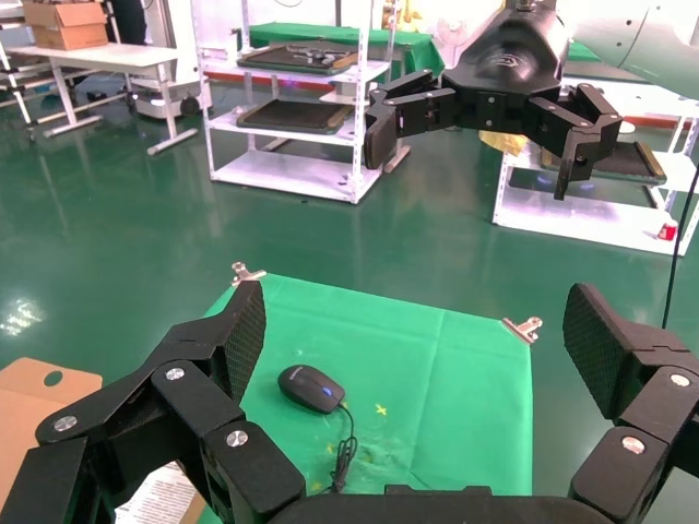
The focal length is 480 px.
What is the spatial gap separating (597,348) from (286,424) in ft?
1.964

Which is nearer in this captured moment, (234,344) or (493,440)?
(234,344)

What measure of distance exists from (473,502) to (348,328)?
765 mm

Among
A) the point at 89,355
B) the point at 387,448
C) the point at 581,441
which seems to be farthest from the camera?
the point at 89,355

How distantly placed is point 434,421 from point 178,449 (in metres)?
0.612

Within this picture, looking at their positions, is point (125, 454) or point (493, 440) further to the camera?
point (493, 440)

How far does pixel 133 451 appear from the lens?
0.336 ft

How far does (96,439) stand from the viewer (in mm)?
95

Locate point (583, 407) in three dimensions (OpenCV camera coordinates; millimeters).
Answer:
(790, 492, 1531)

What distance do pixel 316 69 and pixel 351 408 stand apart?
2026 millimetres

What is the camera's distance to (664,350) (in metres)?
0.112

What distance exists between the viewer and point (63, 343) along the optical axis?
1817 mm

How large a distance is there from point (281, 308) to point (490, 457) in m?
0.440

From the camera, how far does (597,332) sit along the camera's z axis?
130mm

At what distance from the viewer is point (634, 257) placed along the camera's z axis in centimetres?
228.1

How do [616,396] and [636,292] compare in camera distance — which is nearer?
[616,396]

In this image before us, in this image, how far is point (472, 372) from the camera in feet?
2.446

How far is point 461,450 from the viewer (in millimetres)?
631

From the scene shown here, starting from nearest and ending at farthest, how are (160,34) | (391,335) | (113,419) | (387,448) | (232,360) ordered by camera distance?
(113,419) < (232,360) < (387,448) < (391,335) < (160,34)

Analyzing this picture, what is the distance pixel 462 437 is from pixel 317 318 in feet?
1.078

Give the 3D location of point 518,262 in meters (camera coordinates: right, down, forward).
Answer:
(0.821, 0.003, 2.248)

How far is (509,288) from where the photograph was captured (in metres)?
2.074

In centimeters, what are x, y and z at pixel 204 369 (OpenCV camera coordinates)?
(-3.5, 2.6, 11.7)
